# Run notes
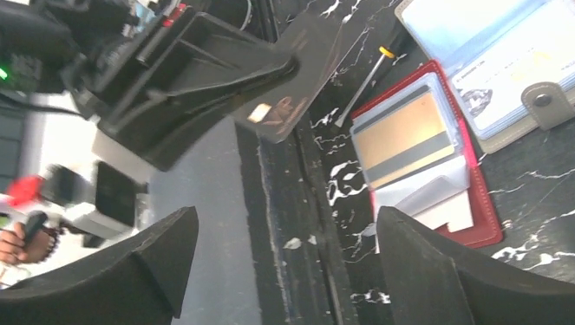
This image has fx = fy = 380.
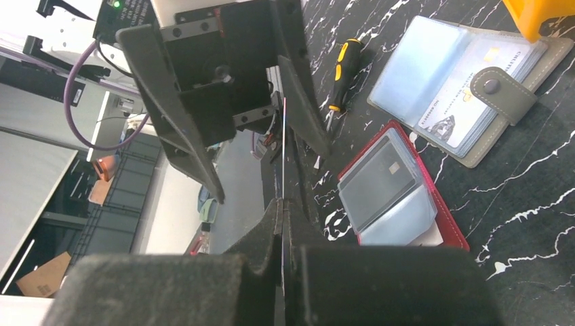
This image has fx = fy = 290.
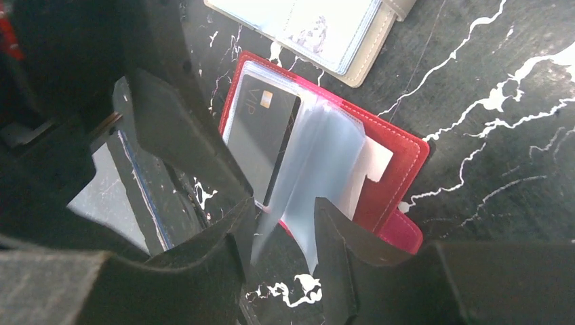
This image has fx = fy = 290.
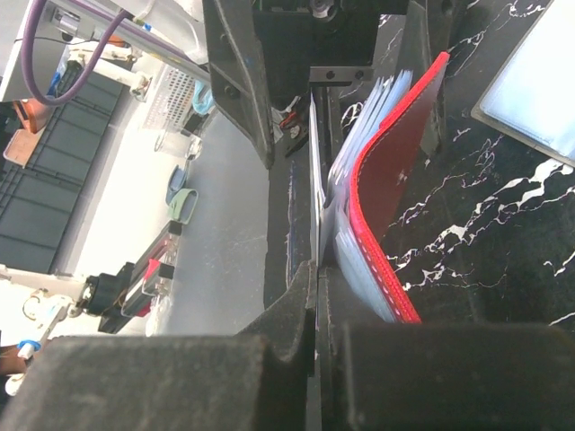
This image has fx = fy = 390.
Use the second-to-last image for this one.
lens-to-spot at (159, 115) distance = 14.5 cm
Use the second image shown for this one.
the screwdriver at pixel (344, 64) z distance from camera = 41.6 cm
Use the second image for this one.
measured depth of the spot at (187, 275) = 3.2 cm
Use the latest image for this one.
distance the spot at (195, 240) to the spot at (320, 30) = 61.2 cm
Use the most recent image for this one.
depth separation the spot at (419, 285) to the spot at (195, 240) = 51.0 cm
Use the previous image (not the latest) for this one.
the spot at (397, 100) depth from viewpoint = 16.2 cm
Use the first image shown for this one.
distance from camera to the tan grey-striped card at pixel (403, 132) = 32.3 cm
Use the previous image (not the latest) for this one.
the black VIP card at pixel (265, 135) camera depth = 20.9 cm
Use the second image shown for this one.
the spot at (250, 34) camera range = 21.6 cm
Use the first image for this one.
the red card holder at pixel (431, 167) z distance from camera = 30.4 cm
